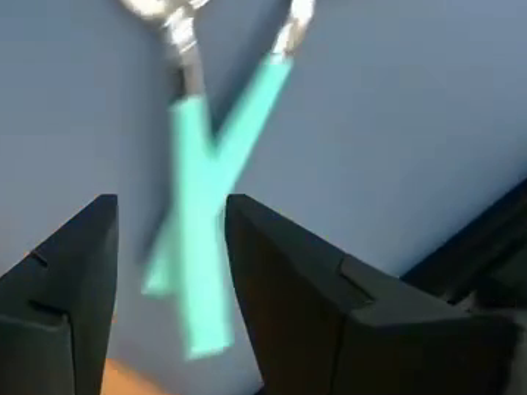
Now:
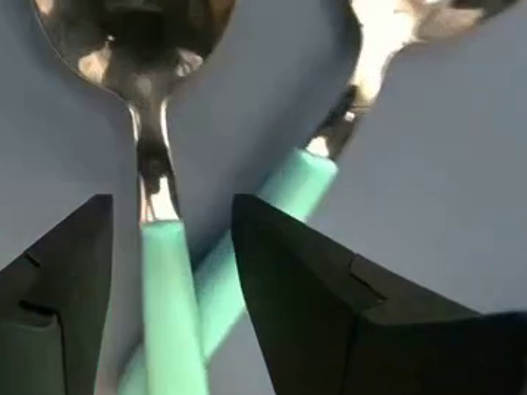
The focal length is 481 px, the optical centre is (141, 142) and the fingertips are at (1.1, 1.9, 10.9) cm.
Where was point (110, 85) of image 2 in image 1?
[152, 13]
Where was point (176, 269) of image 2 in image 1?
[195, 130]
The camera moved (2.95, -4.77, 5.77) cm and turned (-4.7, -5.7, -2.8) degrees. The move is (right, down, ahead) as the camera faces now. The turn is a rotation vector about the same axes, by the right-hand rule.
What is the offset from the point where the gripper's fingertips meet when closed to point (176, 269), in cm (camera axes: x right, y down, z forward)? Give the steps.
Match in image 1: (195, 130)
Lens distortion: small
Without the rotation = (195, 130) rotated by (4.7, 5.7, 2.8) degrees = (246, 94)
Disparity in y = 94 - 269 = -175 px
Pixels from centre = 94 - 142 = -48 px
Depth = (focal length · move down - pixels from centre · move ahead) / disparity = (481 · (-4.77) - (-48) · 5.77) / (-175) = (-2294.37 - (-276.96)) / (-175) = -2017.41 / (-175) = 11.5 cm
Right of the camera = (x - centre x) · depth / focal length = (176 - 141) · 11.5 / 481 = 0.8 cm
Down from the camera = (y - centre y) · depth / focal length = (269 - 142) · 11.5 / 481 = 3.0 cm
From the fingertips = (right, down, depth) - fingertips = (0.8, 3.0, 11.5) - (1.1, 1.9, 10.9) = (-0.3, 1.1, 0.6) cm
Between the fingers? maybe
